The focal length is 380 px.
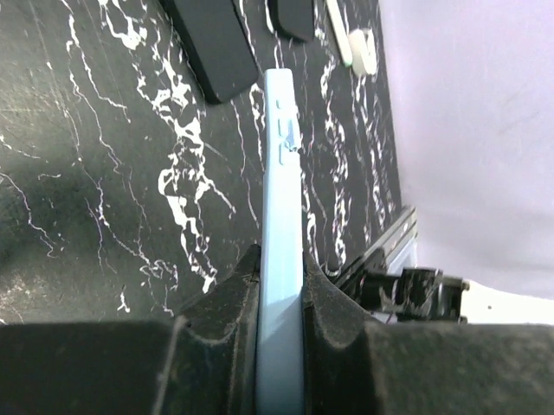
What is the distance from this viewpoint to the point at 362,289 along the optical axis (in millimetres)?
566

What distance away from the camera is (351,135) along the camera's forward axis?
1.877 ft

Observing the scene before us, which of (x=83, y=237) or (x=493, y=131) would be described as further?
(x=493, y=131)

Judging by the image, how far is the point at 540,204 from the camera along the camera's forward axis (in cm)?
64.9

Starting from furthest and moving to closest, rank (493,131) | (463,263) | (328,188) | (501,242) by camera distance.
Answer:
(463,263)
(501,242)
(493,131)
(328,188)

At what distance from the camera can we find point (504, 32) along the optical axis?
0.599 meters

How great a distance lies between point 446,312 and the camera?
0.485 m

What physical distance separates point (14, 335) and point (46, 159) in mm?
235

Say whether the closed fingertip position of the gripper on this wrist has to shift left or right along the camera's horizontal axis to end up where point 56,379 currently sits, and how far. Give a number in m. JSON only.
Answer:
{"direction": "left", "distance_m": 0.020}

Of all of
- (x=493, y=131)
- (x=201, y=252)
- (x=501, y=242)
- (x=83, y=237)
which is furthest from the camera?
(x=501, y=242)

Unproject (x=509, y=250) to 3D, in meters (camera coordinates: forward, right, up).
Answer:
(0.705, 0.449, -0.083)

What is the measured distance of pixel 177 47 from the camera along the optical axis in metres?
0.311

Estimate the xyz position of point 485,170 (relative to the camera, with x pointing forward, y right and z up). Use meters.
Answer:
(0.684, 0.388, 0.069)

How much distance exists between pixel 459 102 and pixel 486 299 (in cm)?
36.5

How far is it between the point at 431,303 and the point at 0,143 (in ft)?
1.580

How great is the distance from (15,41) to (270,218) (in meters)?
0.208

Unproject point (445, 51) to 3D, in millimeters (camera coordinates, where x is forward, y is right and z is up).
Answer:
(657, 301, 279)

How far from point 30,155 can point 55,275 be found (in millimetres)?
75

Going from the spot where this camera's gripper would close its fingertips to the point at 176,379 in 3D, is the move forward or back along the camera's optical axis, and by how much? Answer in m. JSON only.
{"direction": "back", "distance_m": 0.110}

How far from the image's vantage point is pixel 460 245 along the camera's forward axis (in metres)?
0.757

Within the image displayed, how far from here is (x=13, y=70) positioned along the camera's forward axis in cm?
21.9

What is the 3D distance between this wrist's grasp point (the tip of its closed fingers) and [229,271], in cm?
22.0

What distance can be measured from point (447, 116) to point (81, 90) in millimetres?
635

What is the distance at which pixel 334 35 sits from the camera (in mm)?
527

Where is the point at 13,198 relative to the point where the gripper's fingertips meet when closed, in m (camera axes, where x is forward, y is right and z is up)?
(0.070, -0.154, 0.024)

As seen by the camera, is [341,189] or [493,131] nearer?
[341,189]
